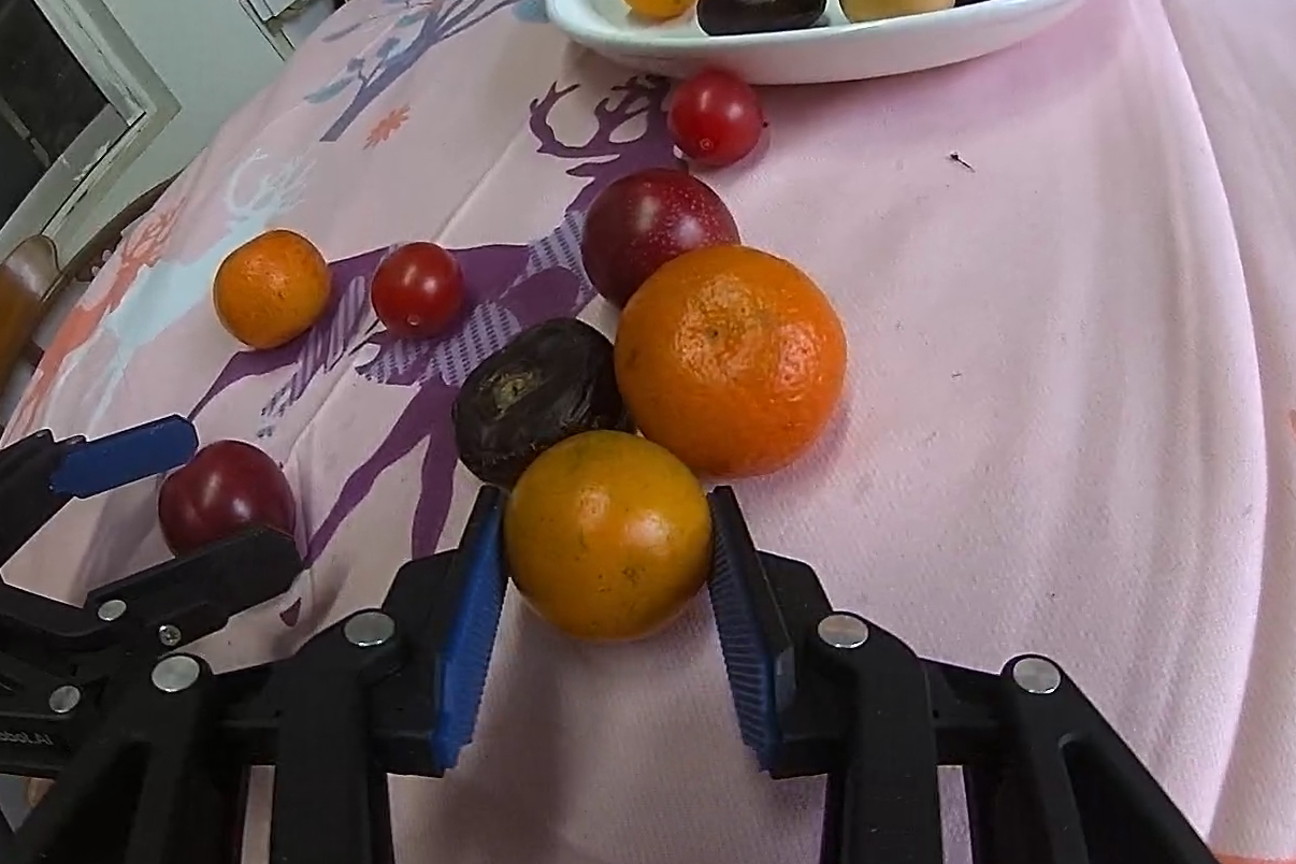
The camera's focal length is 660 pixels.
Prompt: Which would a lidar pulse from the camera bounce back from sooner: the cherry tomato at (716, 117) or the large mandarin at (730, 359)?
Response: the large mandarin

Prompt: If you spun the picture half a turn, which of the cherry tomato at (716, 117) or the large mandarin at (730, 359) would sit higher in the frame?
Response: the large mandarin

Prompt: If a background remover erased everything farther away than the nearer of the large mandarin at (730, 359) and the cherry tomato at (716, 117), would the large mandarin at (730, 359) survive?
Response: yes

